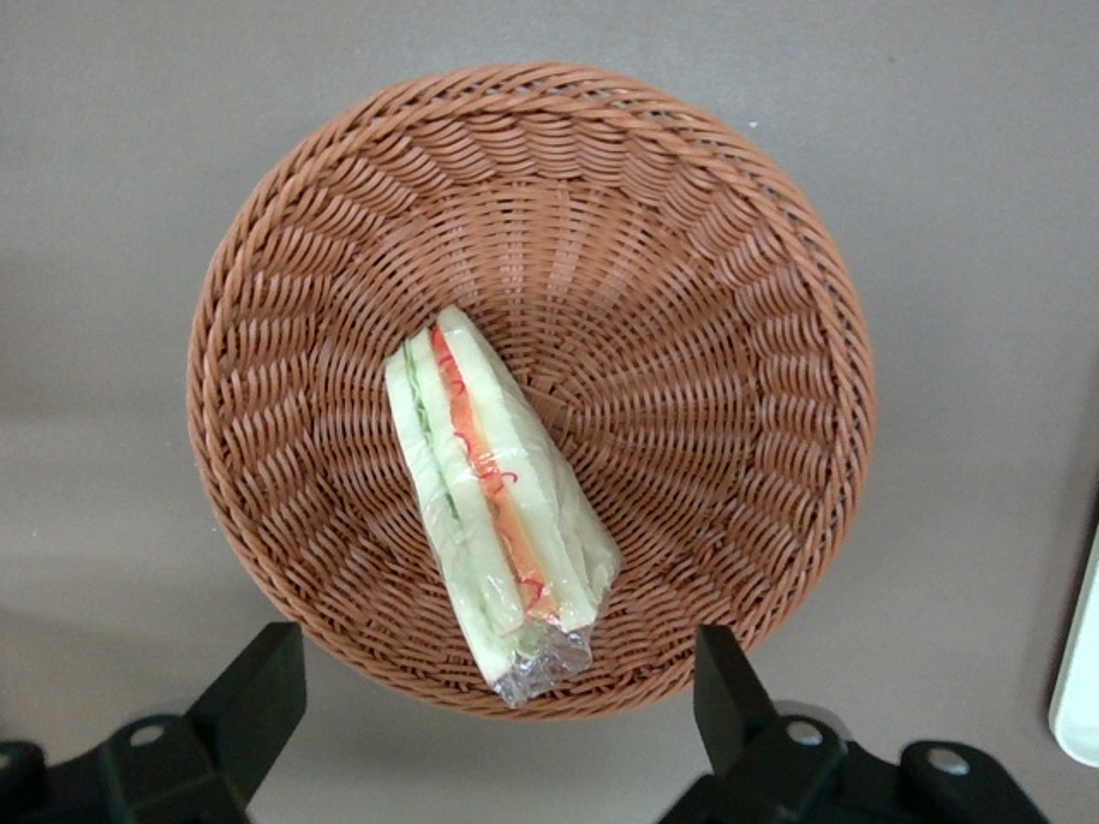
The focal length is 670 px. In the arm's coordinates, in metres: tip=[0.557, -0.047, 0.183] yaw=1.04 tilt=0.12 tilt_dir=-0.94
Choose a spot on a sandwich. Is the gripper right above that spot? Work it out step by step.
Sandwich: at (497, 503)
Spot straight below the gripper: (531, 496)
Offset right in the image ~ -0.013 m
Offset up in the image ~ -0.004 m
Image right, in the arm's axes = (cos(yaw), sin(yaw)) = (cos(1.04), sin(1.04)) = (0.506, 0.862)
Image up, in the arm's axes = (-sin(yaw), cos(yaw)) = (-0.862, 0.506)
Move = offset right * image right + offset up * image up = -0.013 * (0.506, 0.862) + (-0.004) * (-0.862, 0.506) = (-0.003, -0.013) m
Target = tip + move = (0.557, -0.047) + (-0.003, -0.013) = (0.554, -0.060) m
Distance to move = sqrt((-0.003)**2 + (-0.013)**2) = 0.013 m
Lined up (within 0.02 m)? 0.013 < 0.02, so yes
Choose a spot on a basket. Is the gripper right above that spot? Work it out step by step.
Basket: at (723, 225)
Spot straight below the gripper: (531, 496)
Offset right in the image ~ 0.078 m
Offset up in the image ~ 0.097 m
Image right, in the arm's axes = (cos(yaw), sin(yaw)) = (cos(1.04), sin(1.04)) = (0.506, 0.862)
Image up, in the arm's axes = (-sin(yaw), cos(yaw)) = (-0.862, 0.506)
Move = offset right * image right + offset up * image up = 0.078 * (0.506, 0.862) + 0.097 * (-0.862, 0.506) = (-0.044, 0.116) m
Target = tip + move = (0.557, -0.047) + (-0.044, 0.116) = (0.513, 0.069) m
Distance to move = sqrt((-0.044)**2 + 0.116**2) = 0.124 m
Lined up (within 0.02 m)? 0.124 >= 0.02, so no
